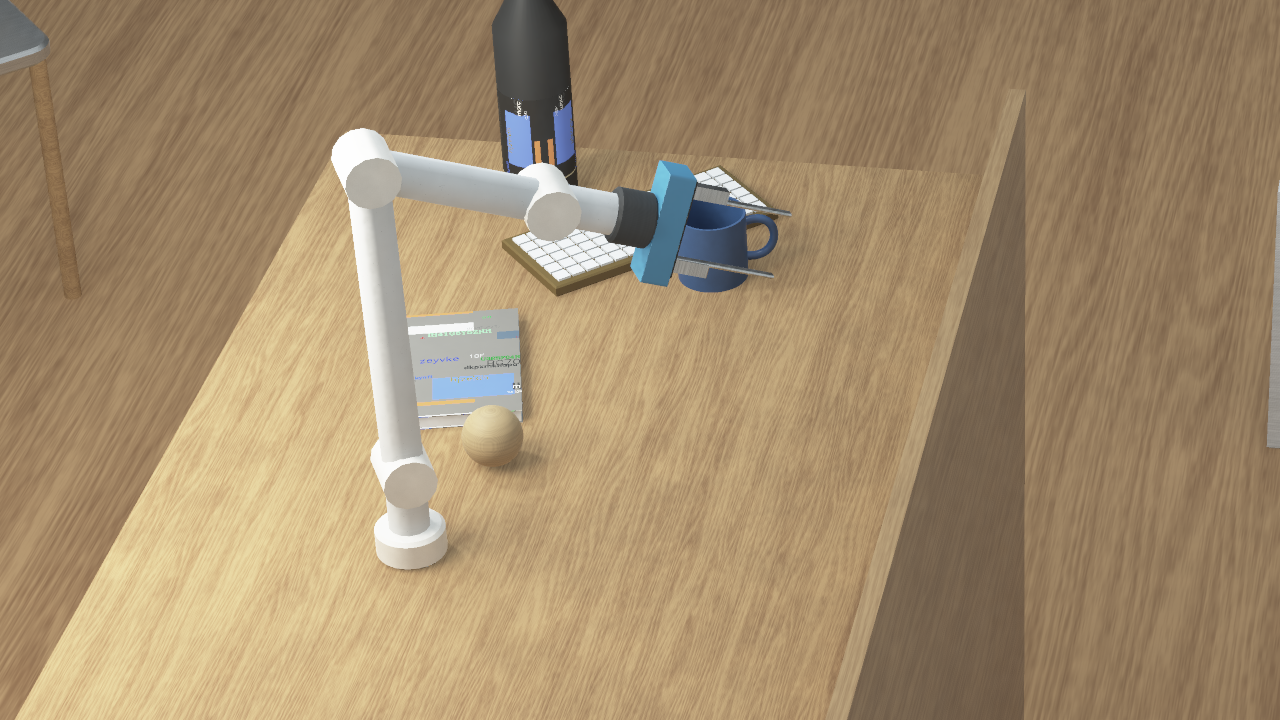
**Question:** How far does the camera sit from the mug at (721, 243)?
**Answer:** Its depth is about 448 centimetres.

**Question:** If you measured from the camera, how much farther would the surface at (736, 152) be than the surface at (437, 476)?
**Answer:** Looks like 236 centimetres.

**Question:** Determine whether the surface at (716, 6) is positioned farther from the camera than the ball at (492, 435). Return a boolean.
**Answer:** true

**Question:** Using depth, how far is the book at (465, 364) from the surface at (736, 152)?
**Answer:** I'd say 227 centimetres.

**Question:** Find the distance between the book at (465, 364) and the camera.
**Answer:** Depth: 438 centimetres.

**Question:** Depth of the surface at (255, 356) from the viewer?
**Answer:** Approximately 445 centimetres.

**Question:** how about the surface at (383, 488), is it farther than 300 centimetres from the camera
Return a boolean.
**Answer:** true

